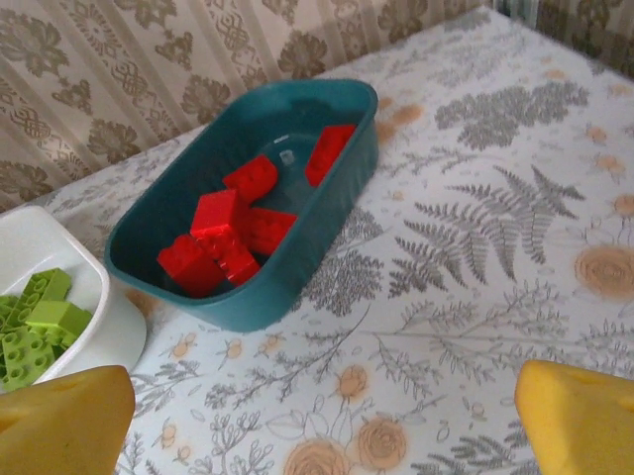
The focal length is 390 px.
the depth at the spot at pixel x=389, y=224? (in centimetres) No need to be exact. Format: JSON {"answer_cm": 31}
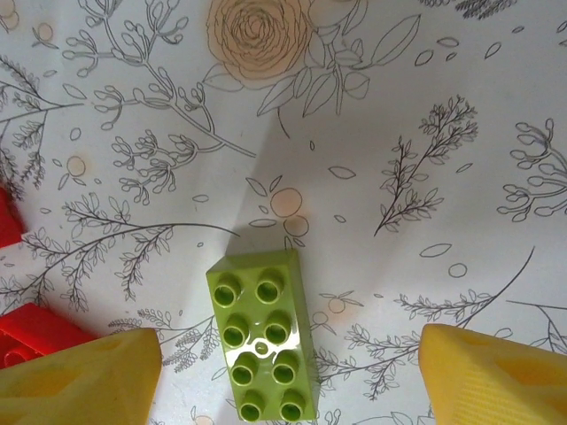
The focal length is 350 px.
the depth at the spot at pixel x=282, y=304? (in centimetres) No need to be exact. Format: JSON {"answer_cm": 12}
